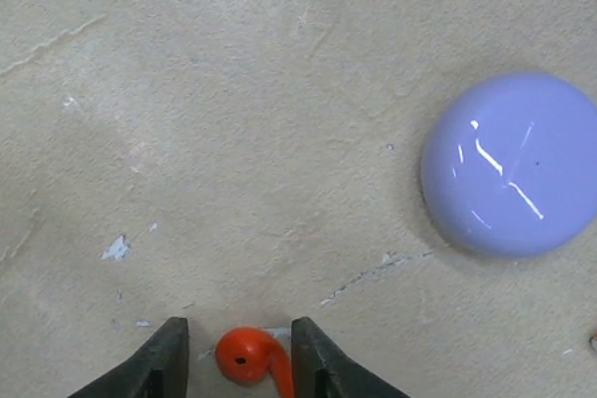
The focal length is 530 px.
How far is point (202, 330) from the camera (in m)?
0.154
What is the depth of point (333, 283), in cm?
15.4
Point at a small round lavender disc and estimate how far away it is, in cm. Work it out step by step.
Pixel: (518, 152)
Edges: (516, 74), (516, 257)
Size in pixels = 257 - 74 = 183 px
Actual size ≈ 4.7 cm
Depth = focal length × actual size / size in pixels = 530 × 4.7 / 183 = 13.6 cm
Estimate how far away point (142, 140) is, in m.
0.148
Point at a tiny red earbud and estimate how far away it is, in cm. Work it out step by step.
Pixel: (249, 353)
Edges: (252, 384), (277, 341)
Size in pixels = √((277 - 252)² + (384 - 341)²) = 50 px
Actual size ≈ 1.4 cm
Depth = focal length × actual size / size in pixels = 530 × 1.4 / 50 = 14.8 cm
